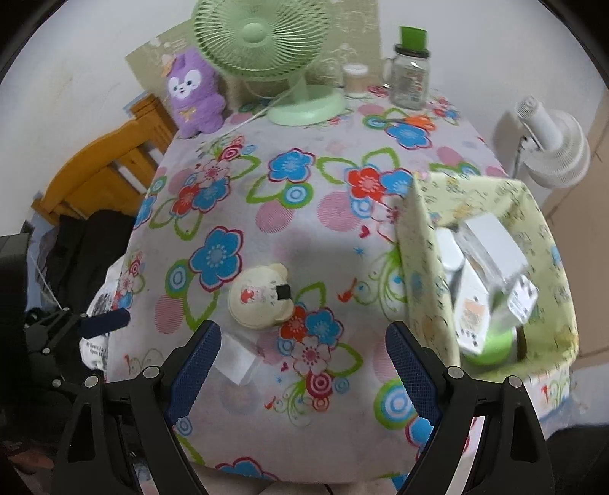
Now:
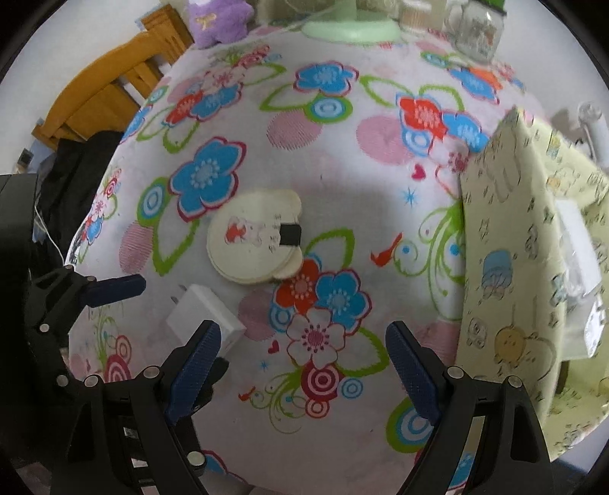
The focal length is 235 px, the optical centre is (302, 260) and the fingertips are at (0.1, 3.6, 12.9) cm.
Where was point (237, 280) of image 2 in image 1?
[253, 327]
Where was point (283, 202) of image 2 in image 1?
[275, 271]
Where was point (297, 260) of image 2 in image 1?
[290, 307]
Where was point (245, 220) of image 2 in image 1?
[252, 287]
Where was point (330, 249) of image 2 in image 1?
[310, 297]
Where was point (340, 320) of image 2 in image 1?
[325, 341]
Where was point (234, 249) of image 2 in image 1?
[248, 307]
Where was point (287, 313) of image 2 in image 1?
[289, 342]
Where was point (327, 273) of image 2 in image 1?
[311, 313]
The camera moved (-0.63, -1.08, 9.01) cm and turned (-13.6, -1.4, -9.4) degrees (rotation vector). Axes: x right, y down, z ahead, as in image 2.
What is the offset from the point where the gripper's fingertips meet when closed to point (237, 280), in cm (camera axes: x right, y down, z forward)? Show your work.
Same point in image 1: (253, 327)
Lens distortion: too large to triangulate
Depth by eye ≈ 16.4 cm
Right of the camera ≈ -4.7 cm
Down from the camera ≈ 1.5 cm
From the fingertips = (right, down, depth) − fingertips = (-4.7, 1.5, 16.4) − (0.1, 3.6, 12.9) = (-4.8, -2.1, 3.5) cm
Would closing now pinch that exact spot? no
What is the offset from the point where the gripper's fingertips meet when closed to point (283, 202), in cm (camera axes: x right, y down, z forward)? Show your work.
Same point in image 1: (275, 271)
Lens distortion: small
Without the rotation = (275, 271) rotated by (13.6, 1.4, 9.4) degrees = (284, 211)
Shift in y = 211 − 202 = 9 px, too small to triangulate
Depth by eye ≈ 17.2 cm
Right of the camera = (x − centre x) × depth ÷ focal length = (283 − 302) × 17.2 ÷ 235 = -1.4 cm
Down from the camera = (y − centre y) × depth ÷ focal length = (202 − 260) × 17.2 ÷ 235 = -4.2 cm
From the fingertips = (right, down, depth) − fingertips = (-1.4, -4.2, 17.2) − (0.1, 3.6, 12.9) = (-1.5, -7.8, 4.3) cm
Would closing now pinch that exact spot? no
